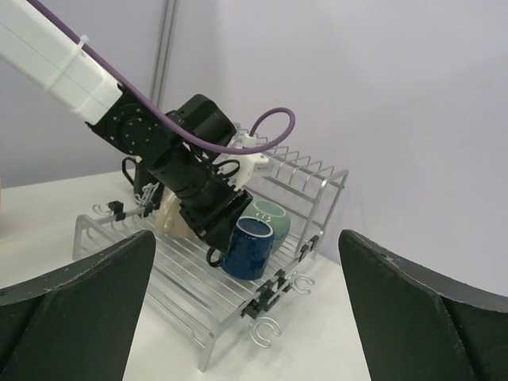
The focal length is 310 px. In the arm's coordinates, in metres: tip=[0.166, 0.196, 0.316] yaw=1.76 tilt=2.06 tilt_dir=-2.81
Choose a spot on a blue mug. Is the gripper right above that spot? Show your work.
Blue mug: pixel (246, 258)
Going straight down, the gripper lands: below the picture
Gap right in the picture: about 0.057 m
Gap up in the picture: about 0.324 m
Picture right, in the arm's axes = (cos(yaw), sin(yaw)) = (cos(1.76), sin(1.76)) = (-0.188, 0.982)
Picture up, in the arm's axes = (-sin(yaw), cos(yaw)) = (-0.982, -0.188)
Move = gap right * picture right + gap up * picture up = 0.057 * (-0.188, 0.982) + 0.324 * (-0.982, -0.188) = (-0.329, -0.005) m
Goal = tip + move = (0.166, 0.196) + (-0.329, -0.005) = (-0.163, 0.191) m
Distance to move = sqrt((-0.329)^2 + (-0.005)^2) = 0.329 m
Lined up (within 0.02 m)? 0.329 >= 0.02, so no
